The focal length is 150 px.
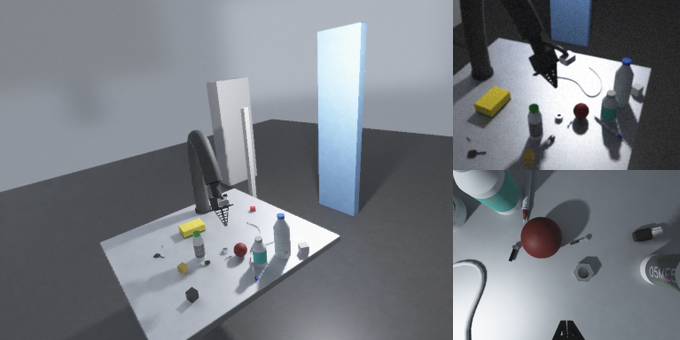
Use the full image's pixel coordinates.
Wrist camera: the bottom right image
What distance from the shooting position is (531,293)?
23.1 centimetres

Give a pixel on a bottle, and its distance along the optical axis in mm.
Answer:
(674, 272), 155 mm

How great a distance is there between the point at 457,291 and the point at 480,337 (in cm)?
8.5

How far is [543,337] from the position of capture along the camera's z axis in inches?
9.04

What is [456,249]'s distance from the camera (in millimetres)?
234

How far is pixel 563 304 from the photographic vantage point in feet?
0.75

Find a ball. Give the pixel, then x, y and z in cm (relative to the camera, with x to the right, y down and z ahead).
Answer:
(541, 237), at (-3.0, -2.0, 17.5)

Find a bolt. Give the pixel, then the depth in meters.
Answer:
(580, 240), 0.224 meters

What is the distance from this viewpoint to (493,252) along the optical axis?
233 mm

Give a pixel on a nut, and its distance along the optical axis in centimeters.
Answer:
(589,275), 21.6 centimeters

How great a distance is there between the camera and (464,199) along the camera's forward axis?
235mm

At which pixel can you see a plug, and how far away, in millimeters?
(646, 233), 216 millimeters

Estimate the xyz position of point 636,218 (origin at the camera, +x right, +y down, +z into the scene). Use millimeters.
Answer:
(102, -54, 229)

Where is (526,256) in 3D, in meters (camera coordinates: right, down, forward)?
(-0.064, 0.002, 0.232)

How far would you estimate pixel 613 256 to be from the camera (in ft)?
0.75

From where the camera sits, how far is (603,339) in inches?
8.97
